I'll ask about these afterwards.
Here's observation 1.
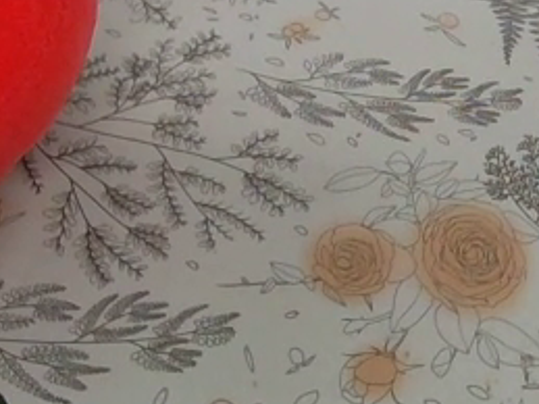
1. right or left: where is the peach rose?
right
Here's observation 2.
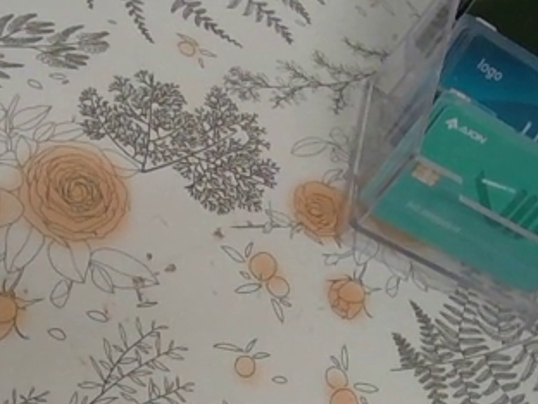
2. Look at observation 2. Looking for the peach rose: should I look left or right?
left
